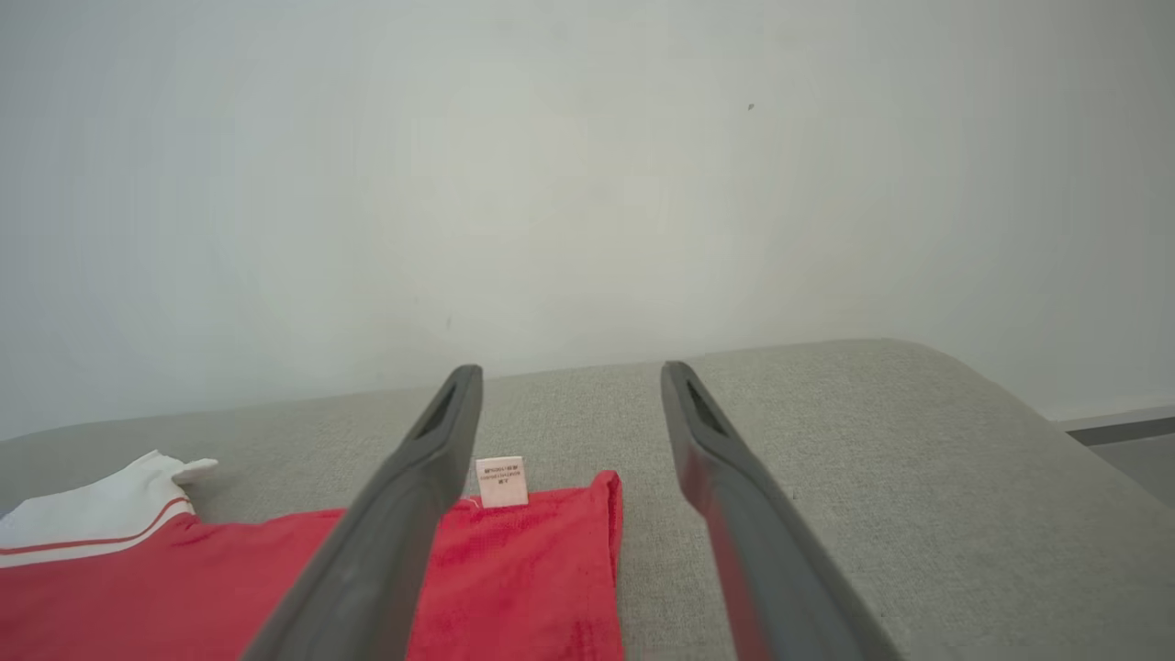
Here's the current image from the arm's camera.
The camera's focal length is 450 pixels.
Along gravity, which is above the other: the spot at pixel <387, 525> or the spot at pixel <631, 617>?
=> the spot at pixel <387, 525>
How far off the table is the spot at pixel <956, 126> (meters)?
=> 0.17 meters
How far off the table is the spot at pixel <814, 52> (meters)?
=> 0.25 meters
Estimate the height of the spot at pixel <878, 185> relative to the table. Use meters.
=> 0.11 meters
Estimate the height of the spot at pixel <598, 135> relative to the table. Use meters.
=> 0.19 meters
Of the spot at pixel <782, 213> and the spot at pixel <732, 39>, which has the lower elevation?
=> the spot at pixel <782, 213>
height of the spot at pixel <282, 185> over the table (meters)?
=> 0.17 meters
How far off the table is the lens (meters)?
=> 0.20 meters
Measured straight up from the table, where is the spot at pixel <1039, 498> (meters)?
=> 0.00 meters
